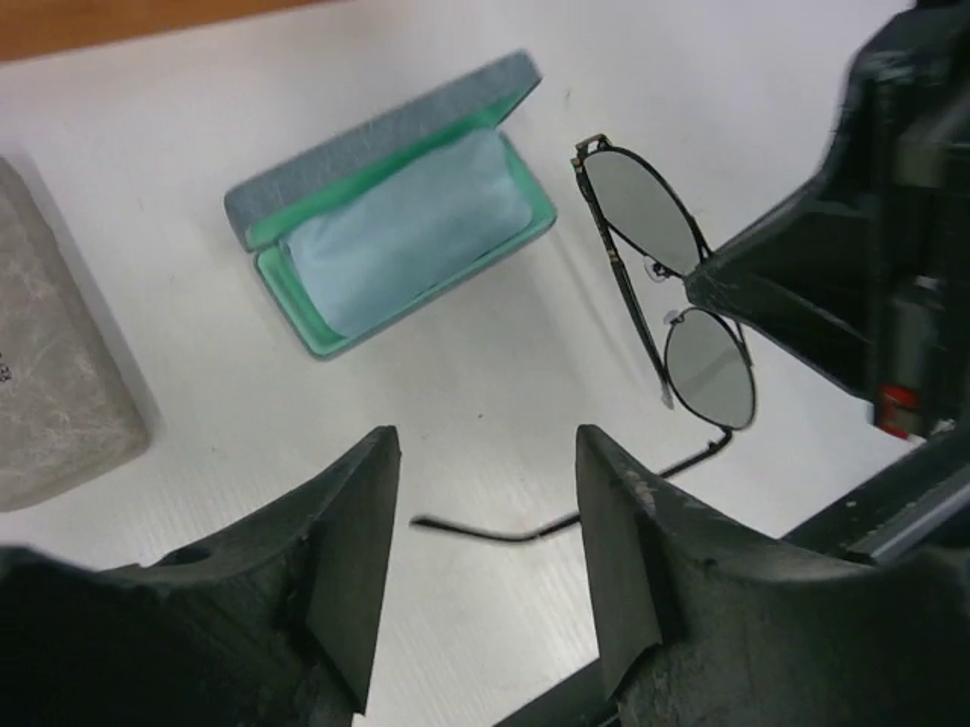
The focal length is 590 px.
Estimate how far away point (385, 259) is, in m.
0.322
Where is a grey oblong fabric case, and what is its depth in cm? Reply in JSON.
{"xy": [71, 424], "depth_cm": 25.2}
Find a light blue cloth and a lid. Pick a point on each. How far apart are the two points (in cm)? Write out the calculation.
Light blue cloth: pixel (366, 258), depth ≈ 31.6 cm
Lid: pixel (328, 174), depth ≈ 24.8 cm
Difference across the image ≈ 2.3 cm
Depth difference = 31.6 − 24.8 = 6.8 cm
Straight-line distance = √(difference across the image² + depth difference²) = √(2.3² + 6.8²) = 7.2 cm
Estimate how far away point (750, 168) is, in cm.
40.2
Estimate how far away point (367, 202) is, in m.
0.306
